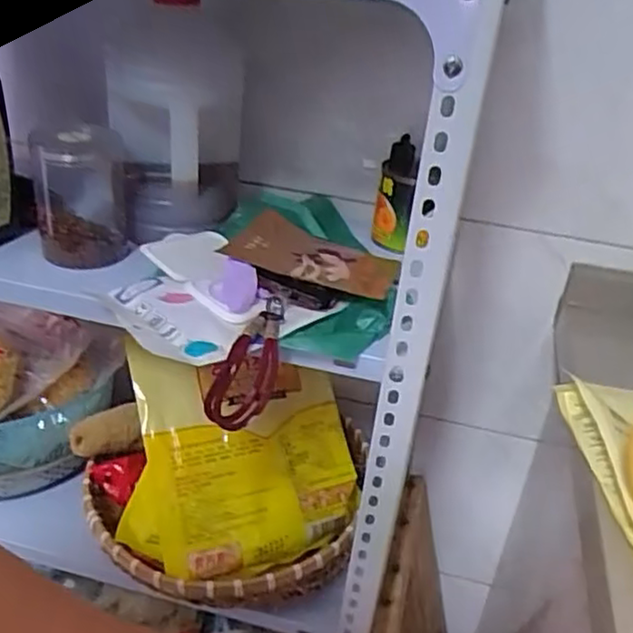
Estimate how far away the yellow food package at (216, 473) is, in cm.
78.5
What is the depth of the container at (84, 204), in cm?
67.9
